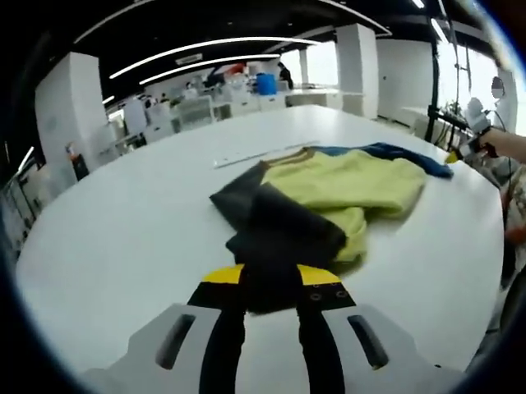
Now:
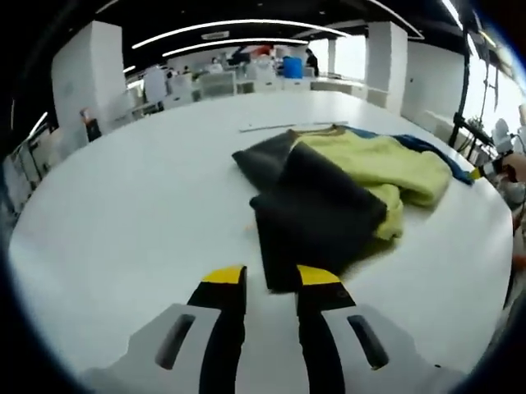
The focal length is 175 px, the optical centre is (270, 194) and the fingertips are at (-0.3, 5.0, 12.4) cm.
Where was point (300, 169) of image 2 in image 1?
[265, 210]
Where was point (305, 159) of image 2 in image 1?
[265, 202]
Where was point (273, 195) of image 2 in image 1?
[245, 238]
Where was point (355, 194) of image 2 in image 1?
[311, 229]
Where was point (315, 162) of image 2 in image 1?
[274, 202]
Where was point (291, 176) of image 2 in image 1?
[256, 218]
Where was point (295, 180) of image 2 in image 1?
[261, 222]
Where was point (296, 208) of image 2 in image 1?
[265, 248]
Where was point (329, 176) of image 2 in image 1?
[290, 214]
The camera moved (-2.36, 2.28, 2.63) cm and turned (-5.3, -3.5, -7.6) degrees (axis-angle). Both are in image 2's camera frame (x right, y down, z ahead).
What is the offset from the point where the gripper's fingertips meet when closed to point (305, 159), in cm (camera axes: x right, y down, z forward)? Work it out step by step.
Same point in image 1: (265, 202)
Lens distortion: small
With the camera's turn undone = (265, 202) rotated by (5.3, 3.5, 7.6) degrees = (276, 186)
Shift in x = 276 - 305 = -29 px
Pixels from centre = 276 - 270 = 6 px
Depth = (focal length * move right - pixels from centre * move ahead) / shift = (175 * (-2.36) - 6 * 2.63) / (-29) = (-413 - 15.78) / (-29) = -428.78 / (-29) = 14.8 cm
Right of the camera = (x - centre x) * depth / focal length = (305 - 270) * 14.8 / 175 = 3.0 cm
Down from the camera = (y - centre y) * depth / focal length = (159 - 194) * 14.8 / 175 = -3.0 cm
Offset = (right, down, depth) - fingertips = (3.0, -3.0, 14.8) - (-0.3, 5.0, 12.4) = (3.3, -8.0, 2.4) cm
Is that point where the fingertips would close? no
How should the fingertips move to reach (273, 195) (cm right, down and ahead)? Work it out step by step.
Same point in image 1: (245, 238)
Lens distortion: small
With the camera's turn undone = (245, 238) rotated by (5.3, 3.5, 7.6) degrees = (252, 218)
Shift in y = 218 - 195 = 23 px
Pixels from centre = 218 - 194 = 24 px
Depth = (focal length * move down - pixels from centre * move ahead) / shift = (175 * 2.28 - 24 * 2.63) / 23 = (399 - 63.12) / 23 = 335.88 / 23 = 14.6 cm
Right of the camera = (x - centre x) * depth / focal length = (273 - 270) * 14.6 / 175 = 0.3 cm
Down from the camera = (y - centre y) * depth / focal length = (195 - 194) * 14.6 / 175 = 0.1 cm
Offset = (right, down, depth) - fingertips = (0.3, 0.1, 14.6) - (-0.3, 5.0, 12.4) = (0.6, -4.9, 2.2) cm
Is that point where the fingertips would close? no
